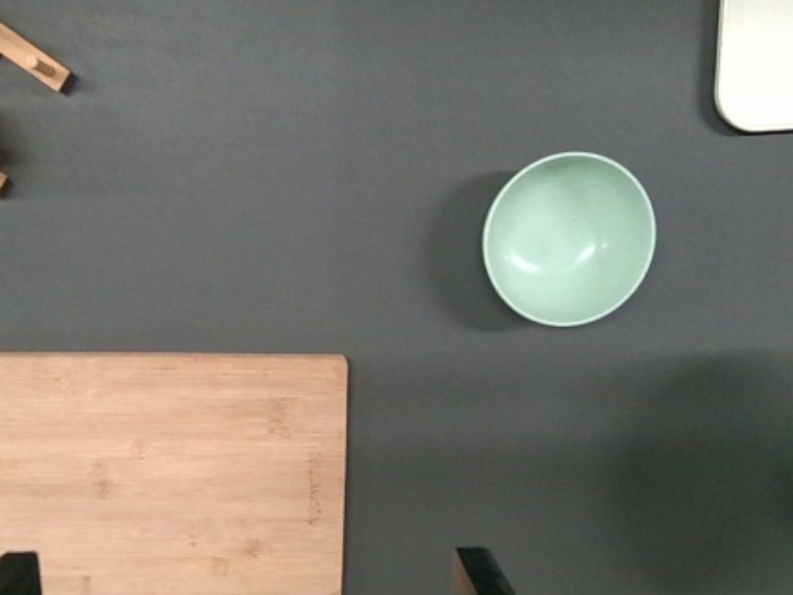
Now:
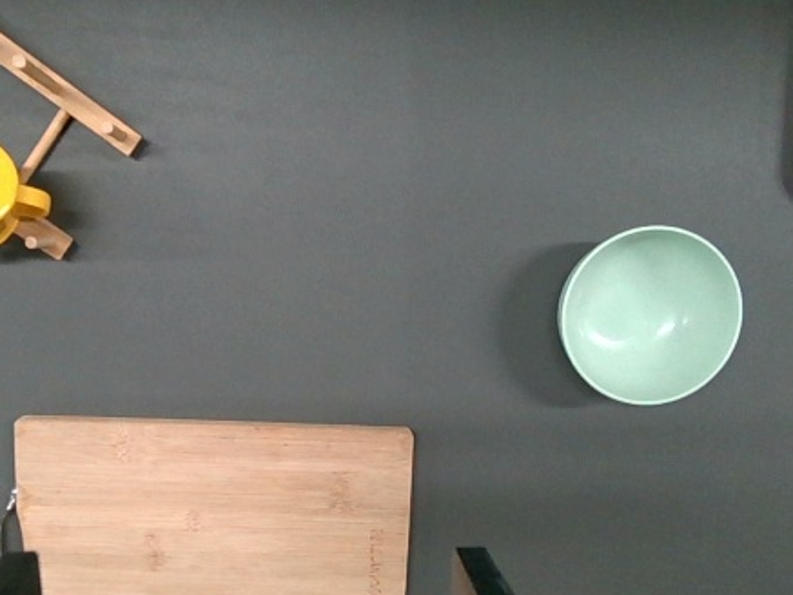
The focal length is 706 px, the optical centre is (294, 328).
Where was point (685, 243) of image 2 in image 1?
[603, 170]
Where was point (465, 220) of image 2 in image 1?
[393, 150]
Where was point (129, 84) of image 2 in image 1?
[55, 17]
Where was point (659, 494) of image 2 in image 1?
[582, 412]
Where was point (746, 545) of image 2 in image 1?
[662, 457]
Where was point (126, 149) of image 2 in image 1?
[54, 85]
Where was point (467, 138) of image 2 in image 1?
[393, 69]
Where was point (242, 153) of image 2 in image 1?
[171, 87]
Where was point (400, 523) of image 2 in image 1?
[336, 446]
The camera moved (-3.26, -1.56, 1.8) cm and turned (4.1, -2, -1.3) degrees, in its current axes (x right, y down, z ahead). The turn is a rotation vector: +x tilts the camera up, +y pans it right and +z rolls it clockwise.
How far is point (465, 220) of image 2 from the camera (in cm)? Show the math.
In image 1: (393, 150)
Lens distortion: small
With the camera's turn undone = (393, 150) rotated by (-4.1, 2, 1.3) degrees = (420, 205)
Shift in x = 420 - 465 = -45 px
Pixels from centre = 420 - 294 = 126 px
Depth = (focal length * move right - pixels from centre * move ahead) / shift = (706 * (-3.26) - 126 * 1.8) / (-45) = (-2301.56 - 226.8) / (-45) = -2528.36 / (-45) = 56.2 cm
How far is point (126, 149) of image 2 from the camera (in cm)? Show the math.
In image 1: (54, 85)
Lens distortion: small
With the camera's turn undone = (54, 85) rotated by (-4.1, 2, 1.3) degrees = (91, 138)
Shift in x = 91 - 126 = -35 px
Pixels from centre = 91 - 294 = -203 px
Depth = (focal length * move right - pixels from centre * move ahead) / shift = (706 * (-3.26) - (-203) * 1.8) / (-35) = (-2301.56 - (-365.4)) / (-35) = -1936.16 / (-35) = 55.3 cm
